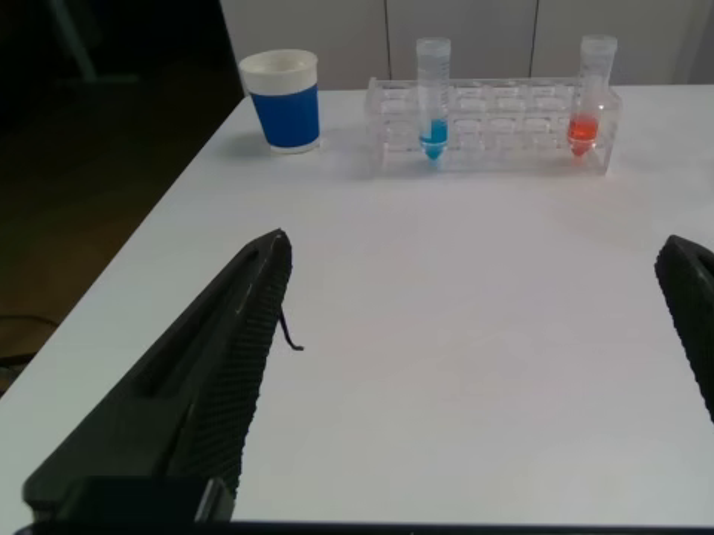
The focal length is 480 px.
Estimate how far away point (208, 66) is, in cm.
313.0
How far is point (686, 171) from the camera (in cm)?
47.9
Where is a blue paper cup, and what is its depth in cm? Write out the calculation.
Pixel: (280, 75)
Opposite edges: (277, 51), (282, 152)
Span in pixels = √((282 - 277)² + (152 - 51)²) = 101 px
True span ≈ 10.6 cm
Depth = focal length · true span / span in pixels = 480 · 10.6 / 101 = 50.4 cm
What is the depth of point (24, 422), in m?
0.281
